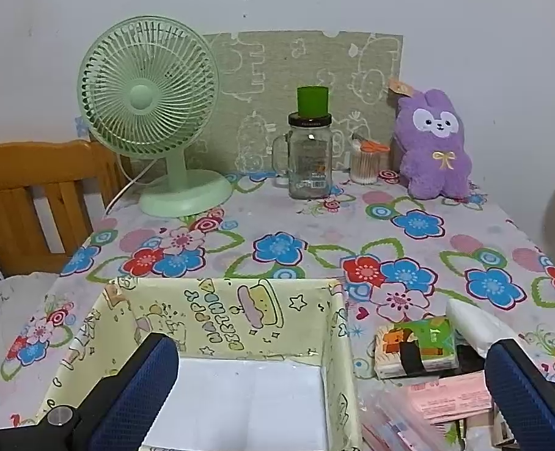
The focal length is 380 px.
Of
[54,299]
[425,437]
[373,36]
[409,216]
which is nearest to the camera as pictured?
[425,437]

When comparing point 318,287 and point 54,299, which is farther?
point 54,299

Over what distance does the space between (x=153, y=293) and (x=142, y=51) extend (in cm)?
33.3

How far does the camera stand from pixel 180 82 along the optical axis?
474 millimetres

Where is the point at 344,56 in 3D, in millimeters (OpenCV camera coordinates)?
(119, -320, 653)

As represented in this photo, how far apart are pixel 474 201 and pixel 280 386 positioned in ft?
1.632

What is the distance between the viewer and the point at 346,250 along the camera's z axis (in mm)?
496

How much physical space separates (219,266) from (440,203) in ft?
1.271

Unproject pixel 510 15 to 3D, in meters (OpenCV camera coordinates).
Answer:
(0.463, -0.442, 0.576)

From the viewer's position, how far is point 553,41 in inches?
23.14

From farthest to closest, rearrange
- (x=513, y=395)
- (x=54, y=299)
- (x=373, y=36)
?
1. (x=373, y=36)
2. (x=54, y=299)
3. (x=513, y=395)

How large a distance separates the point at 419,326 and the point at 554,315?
194 millimetres

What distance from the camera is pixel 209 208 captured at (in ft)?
2.061

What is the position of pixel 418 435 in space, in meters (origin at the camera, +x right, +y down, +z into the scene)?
(0.097, 0.153, 0.228)

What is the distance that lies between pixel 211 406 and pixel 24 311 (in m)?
0.438

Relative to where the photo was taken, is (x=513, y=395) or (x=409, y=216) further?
(x=409, y=216)

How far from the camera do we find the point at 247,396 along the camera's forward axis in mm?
294

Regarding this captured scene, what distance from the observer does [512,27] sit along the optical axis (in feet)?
1.932

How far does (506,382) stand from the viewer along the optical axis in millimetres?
84

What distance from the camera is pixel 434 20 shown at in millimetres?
603

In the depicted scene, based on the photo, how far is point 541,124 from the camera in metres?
0.684

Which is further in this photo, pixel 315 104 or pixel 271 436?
pixel 315 104

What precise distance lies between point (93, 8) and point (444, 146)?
735 millimetres
